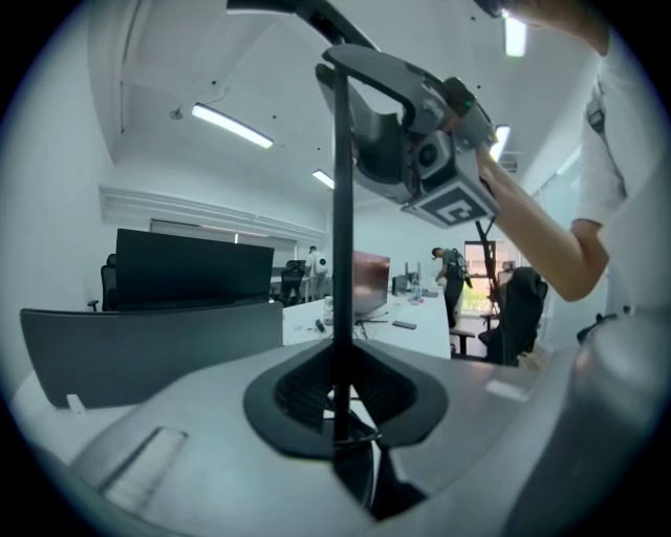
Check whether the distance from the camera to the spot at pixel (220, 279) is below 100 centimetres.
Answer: yep
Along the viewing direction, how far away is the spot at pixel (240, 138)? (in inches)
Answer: It's roughly 88.8 inches from the lens.
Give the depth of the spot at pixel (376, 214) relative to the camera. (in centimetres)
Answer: 446.8 centimetres or so.
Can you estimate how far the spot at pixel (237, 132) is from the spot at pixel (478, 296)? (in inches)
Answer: 232.6 inches
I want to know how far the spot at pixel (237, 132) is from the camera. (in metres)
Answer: Somewhere near 1.578 metres.
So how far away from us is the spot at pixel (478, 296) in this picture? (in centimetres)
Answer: Roughly 323.3 centimetres.
